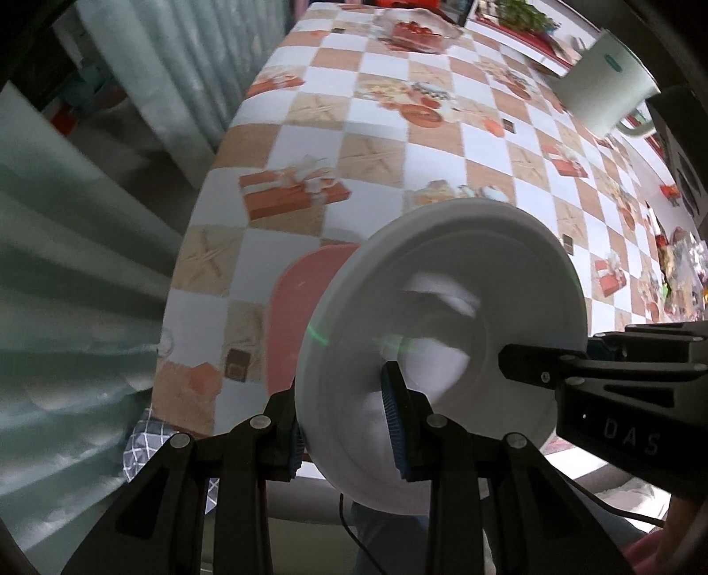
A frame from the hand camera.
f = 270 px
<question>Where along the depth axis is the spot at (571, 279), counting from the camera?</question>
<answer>Approx. 90 millimetres.</answer>
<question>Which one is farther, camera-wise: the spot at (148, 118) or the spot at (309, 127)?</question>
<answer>The spot at (148, 118).</answer>
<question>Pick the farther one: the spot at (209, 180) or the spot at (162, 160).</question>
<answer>The spot at (162, 160).</answer>
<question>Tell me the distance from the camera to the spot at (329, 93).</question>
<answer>Approx. 245 millimetres.</answer>
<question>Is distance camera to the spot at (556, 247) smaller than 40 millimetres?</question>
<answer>No.</answer>
